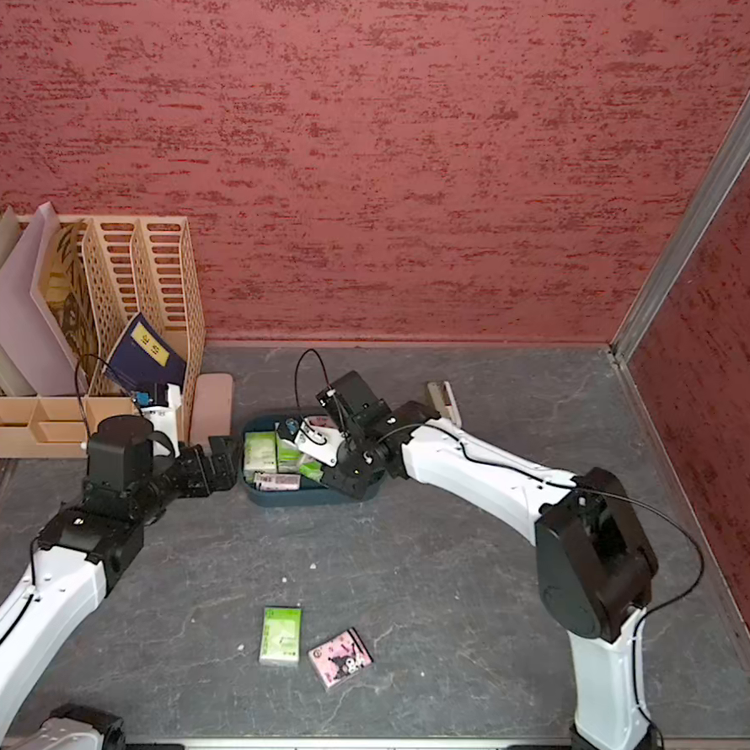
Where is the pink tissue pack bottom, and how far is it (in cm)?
(347, 652), 82.7 cm
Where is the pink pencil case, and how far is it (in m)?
(212, 414), 1.097 m
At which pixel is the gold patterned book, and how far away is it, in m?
(63, 291), 1.018 m
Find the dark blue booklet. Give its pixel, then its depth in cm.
(141, 359), 106.8 cm
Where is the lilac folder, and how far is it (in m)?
(9, 303), 0.920 m
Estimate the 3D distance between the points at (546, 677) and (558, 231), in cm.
72.2
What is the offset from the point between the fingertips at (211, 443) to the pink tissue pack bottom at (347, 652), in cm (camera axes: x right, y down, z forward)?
18.4, 28.3, -0.2
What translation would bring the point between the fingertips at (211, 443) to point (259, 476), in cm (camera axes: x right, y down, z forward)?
5.4, 6.3, 14.7
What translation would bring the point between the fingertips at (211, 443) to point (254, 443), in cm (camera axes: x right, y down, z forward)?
4.4, 1.2, 17.1
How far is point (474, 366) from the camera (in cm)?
120.7
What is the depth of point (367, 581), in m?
0.92
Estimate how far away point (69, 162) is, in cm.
97.1
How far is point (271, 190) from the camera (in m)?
1.01
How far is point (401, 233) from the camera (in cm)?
106.7
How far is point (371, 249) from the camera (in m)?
1.10
